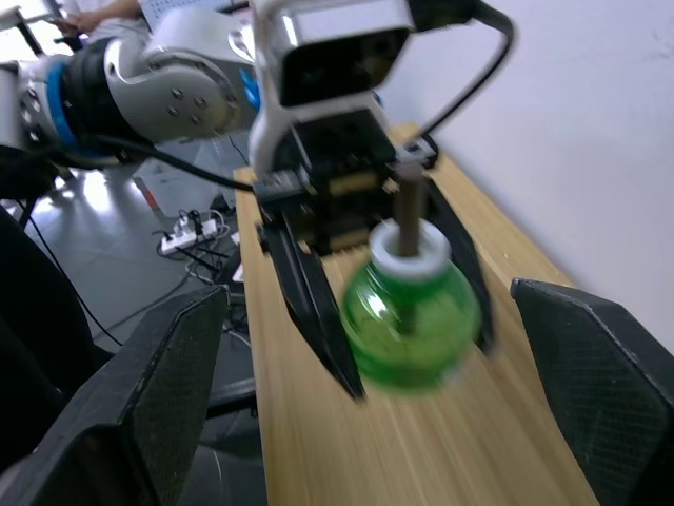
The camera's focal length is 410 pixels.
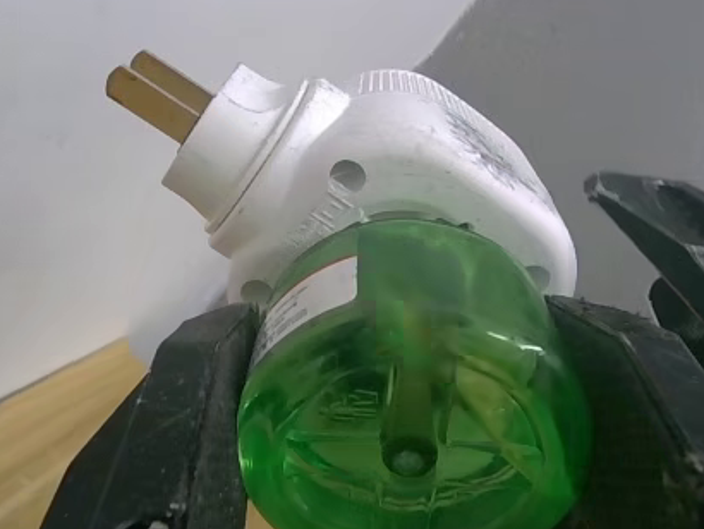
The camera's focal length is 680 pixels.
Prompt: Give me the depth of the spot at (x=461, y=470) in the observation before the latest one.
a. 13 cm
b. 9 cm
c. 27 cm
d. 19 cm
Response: c

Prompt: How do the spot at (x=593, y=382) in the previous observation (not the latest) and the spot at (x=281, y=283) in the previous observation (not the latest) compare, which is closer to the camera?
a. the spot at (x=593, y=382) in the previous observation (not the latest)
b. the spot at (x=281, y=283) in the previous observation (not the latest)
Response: a

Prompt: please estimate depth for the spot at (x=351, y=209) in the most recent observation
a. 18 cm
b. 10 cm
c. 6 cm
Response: b

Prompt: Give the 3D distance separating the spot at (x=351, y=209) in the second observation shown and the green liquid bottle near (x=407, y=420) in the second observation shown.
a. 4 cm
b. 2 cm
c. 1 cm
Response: a

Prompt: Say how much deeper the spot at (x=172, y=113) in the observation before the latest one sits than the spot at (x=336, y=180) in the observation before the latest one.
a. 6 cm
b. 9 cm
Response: b

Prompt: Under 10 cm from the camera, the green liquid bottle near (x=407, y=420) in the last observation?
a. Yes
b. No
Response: a

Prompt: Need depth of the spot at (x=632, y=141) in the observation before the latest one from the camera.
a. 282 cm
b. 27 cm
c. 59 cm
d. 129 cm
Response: b

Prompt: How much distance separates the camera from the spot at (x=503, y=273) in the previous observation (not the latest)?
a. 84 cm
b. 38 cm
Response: b

